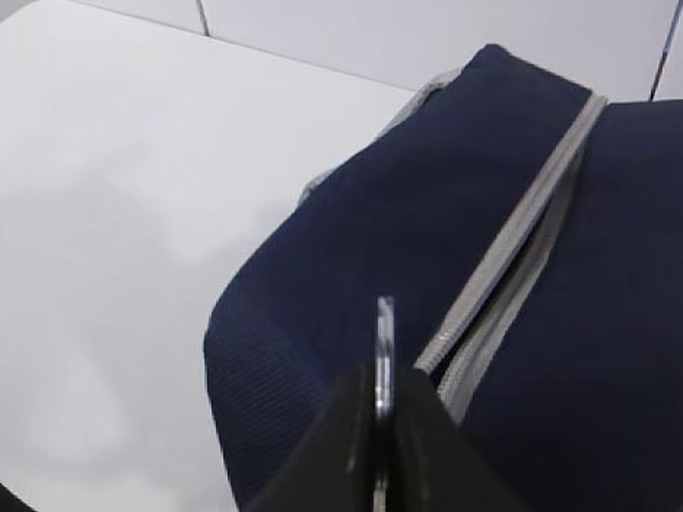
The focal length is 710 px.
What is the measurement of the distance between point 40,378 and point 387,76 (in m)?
0.34

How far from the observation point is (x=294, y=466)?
0.09m

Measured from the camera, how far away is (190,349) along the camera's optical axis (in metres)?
0.46

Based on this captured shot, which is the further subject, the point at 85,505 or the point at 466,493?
the point at 85,505

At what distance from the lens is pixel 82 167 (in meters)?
0.58

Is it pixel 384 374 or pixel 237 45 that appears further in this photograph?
pixel 237 45

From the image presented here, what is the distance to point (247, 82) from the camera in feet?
2.08

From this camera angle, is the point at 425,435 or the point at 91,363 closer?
the point at 425,435

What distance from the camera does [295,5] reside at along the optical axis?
1.919 feet

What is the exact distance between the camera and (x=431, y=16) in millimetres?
526

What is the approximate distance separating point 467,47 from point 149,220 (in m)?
0.27

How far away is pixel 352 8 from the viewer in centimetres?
55.7

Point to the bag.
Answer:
[602,308]

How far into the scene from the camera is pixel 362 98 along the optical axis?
1.987 ft

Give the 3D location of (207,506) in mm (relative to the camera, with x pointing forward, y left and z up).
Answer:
(397, 73, -137)

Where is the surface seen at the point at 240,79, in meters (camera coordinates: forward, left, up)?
(0.637, 0.088, 0.154)

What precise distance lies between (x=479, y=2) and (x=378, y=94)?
0.13 meters

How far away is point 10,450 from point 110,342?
0.273ft
